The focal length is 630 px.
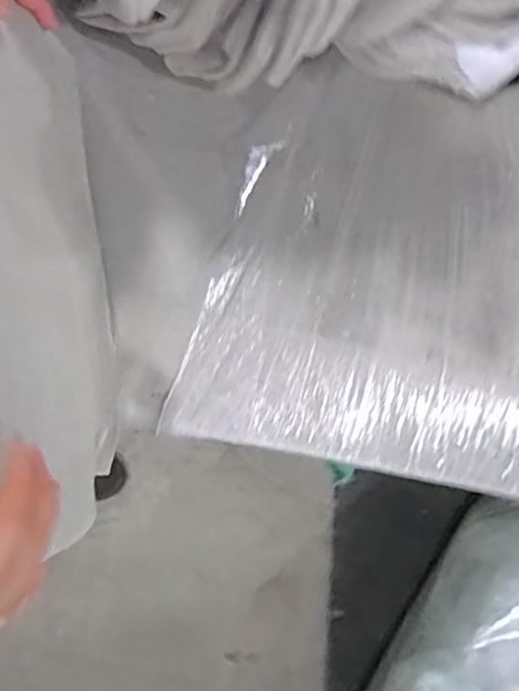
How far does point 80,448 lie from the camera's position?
1.748ft

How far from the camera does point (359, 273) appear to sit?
629 millimetres

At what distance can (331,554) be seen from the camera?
4.393 ft

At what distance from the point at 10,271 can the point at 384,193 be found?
376 mm

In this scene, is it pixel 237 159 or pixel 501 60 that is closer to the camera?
pixel 501 60

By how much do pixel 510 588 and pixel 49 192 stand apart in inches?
38.64

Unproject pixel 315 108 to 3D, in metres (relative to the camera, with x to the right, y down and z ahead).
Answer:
(0.057, -0.247, 0.634)

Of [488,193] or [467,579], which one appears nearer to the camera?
[488,193]

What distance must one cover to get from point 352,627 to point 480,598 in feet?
0.874

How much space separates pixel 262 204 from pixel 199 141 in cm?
9.1

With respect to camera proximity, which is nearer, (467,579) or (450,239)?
(450,239)

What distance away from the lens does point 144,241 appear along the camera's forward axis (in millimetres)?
599

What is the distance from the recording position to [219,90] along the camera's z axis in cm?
61.4

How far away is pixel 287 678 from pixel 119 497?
43.1 centimetres

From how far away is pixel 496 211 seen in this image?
64.9 centimetres

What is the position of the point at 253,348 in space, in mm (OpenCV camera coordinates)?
(-8, -3, 602)

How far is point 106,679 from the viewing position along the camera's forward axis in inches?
50.18

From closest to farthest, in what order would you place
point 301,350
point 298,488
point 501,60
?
point 501,60 < point 301,350 < point 298,488

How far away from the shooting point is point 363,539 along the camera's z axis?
1.320 m

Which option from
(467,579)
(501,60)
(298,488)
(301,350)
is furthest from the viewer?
(298,488)

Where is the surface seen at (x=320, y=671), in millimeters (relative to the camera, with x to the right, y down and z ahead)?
(96, 569, 1311)

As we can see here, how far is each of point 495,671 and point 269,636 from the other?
0.394 meters

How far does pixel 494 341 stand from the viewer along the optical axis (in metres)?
0.644
